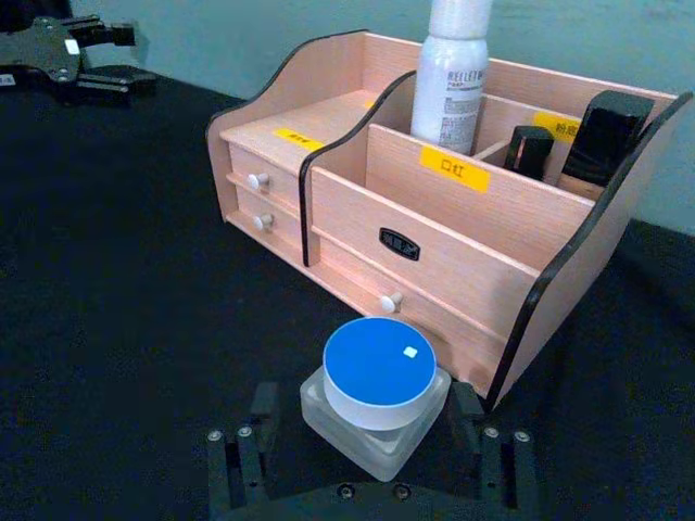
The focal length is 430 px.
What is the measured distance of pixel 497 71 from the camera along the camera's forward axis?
1.095 feet

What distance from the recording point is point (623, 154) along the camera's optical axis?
221 mm

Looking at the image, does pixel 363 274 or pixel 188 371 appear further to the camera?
pixel 363 274

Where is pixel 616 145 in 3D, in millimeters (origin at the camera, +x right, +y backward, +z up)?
(141, -220, 60)

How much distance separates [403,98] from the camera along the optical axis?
0.321 metres

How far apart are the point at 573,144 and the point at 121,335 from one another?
0.303 m

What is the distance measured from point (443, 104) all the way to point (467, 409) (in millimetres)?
198

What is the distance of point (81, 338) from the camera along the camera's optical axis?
0.931 feet

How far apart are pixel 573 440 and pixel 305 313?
179mm

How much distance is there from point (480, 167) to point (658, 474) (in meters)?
0.186

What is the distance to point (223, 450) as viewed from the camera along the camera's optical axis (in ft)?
0.423

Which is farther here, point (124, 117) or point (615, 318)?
point (124, 117)

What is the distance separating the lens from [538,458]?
0.723 ft

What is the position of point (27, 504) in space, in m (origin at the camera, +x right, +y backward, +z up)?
(-0.152, -0.204, -0.117)

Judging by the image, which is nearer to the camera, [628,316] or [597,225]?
[597,225]

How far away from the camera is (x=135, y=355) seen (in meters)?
0.273

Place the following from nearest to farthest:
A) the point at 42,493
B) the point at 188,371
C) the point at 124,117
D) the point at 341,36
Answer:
the point at 42,493
the point at 188,371
the point at 341,36
the point at 124,117

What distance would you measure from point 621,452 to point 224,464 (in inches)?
8.25

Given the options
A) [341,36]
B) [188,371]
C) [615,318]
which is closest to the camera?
[188,371]

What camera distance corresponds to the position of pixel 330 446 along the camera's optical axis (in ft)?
0.741

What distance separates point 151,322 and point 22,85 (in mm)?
223

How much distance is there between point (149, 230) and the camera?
38.2 cm

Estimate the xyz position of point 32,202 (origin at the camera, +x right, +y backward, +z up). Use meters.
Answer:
(-0.307, -0.416, 0.057)
